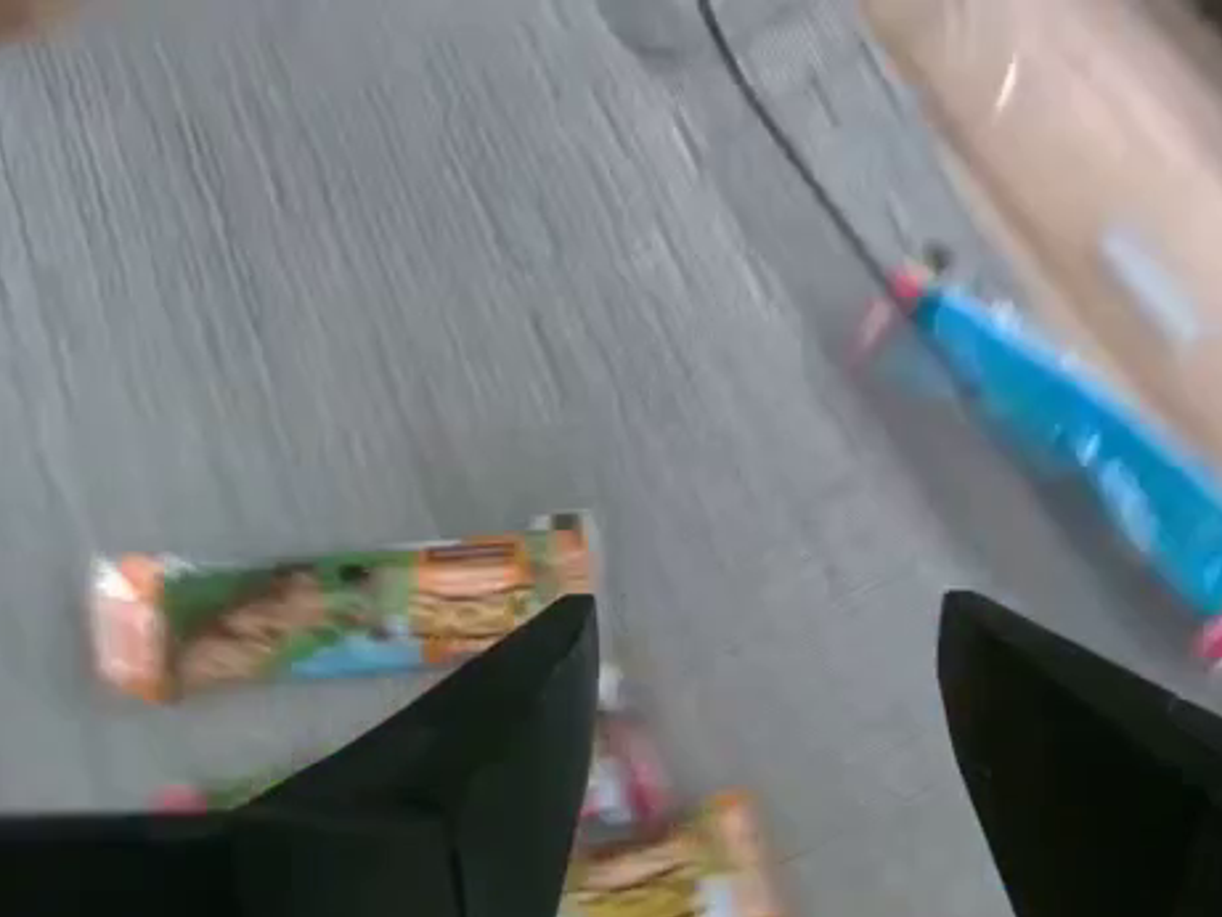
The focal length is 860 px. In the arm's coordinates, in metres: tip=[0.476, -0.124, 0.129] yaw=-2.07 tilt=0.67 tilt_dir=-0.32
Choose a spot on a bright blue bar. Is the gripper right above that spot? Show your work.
Bright blue bar: at (1098, 451)
Spot straight below the gripper: (795, 689)
Error right in the image: about 0.083 m
Error up in the image: about 0.061 m
Image right, in the arm's axes = (cos(yaw), sin(yaw)) = (cos(-2.07), sin(-2.07)) = (-0.479, -0.878)
Image up, in the arm's axes = (-sin(yaw), cos(yaw)) = (0.878, -0.479)
Move = error right * image right + error up * image up = 0.083 * (-0.479, -0.878) + 0.061 * (0.878, -0.479) = (0.014, -0.102) m
Goal = tip + move = (0.476, -0.124) + (0.014, -0.102) = (0.490, -0.226) m
Distance to move = sqrt(0.014^2 + (-0.102)^2) = 0.103 m
Lined up (within 0.02 m)? 0.103 >= 0.02, so no
